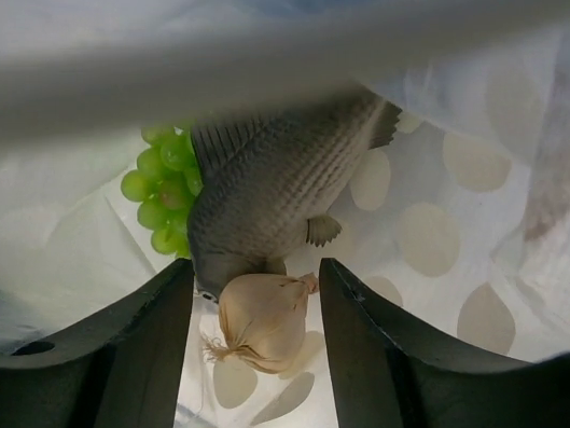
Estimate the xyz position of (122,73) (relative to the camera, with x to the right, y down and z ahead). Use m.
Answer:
(-0.103, -0.089, 0.261)

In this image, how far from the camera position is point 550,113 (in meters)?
0.188

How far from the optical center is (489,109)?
19.7cm

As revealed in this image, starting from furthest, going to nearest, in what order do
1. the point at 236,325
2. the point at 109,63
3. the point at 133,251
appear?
the point at 133,251 > the point at 109,63 > the point at 236,325

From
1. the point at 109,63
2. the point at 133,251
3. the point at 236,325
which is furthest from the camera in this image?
the point at 133,251

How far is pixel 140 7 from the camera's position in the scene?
0.251m

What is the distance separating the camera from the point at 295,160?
0.175m

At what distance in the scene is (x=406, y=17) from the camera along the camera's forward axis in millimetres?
197

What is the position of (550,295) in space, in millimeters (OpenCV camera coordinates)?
(123, 38, 200)

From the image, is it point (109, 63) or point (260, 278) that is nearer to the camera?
point (260, 278)

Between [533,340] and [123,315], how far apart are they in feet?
0.650

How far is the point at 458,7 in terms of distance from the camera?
189mm

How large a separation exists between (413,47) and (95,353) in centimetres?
19.0

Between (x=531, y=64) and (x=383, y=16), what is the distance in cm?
6.9

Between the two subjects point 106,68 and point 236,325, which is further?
point 106,68

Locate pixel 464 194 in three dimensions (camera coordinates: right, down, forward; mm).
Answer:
(86, -9, 205)

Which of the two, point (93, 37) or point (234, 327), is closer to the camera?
point (234, 327)

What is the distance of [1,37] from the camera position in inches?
11.49

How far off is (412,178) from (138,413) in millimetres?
170

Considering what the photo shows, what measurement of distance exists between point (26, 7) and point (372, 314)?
0.319 meters

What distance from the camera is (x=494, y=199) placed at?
0.201 metres

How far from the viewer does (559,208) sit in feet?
0.625

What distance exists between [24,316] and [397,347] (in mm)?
380
